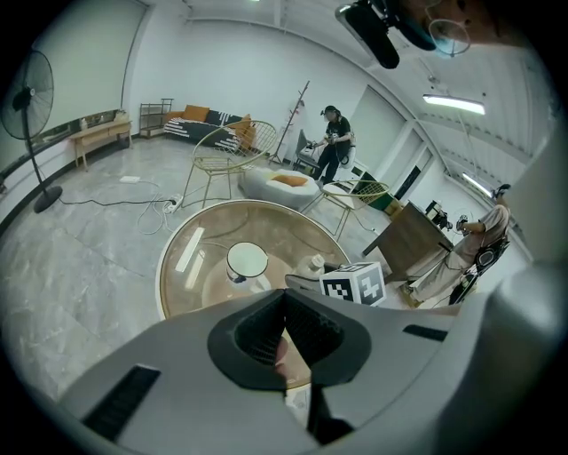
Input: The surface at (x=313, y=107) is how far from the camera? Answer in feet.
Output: 7.1 ft, roughly.
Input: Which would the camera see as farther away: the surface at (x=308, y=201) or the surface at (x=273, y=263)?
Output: Farther: the surface at (x=308, y=201)
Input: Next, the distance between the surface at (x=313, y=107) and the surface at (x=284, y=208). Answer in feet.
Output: Somewhere around 9.5 ft.
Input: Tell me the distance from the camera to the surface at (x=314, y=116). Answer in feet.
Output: That's 7.6 ft.
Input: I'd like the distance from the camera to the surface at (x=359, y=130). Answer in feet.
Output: It's about 8.3 ft away.
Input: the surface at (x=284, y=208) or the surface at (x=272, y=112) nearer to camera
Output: The surface at (x=284, y=208), I think.
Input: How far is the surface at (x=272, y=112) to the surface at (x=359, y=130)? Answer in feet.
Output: Estimated: 6.8 ft.
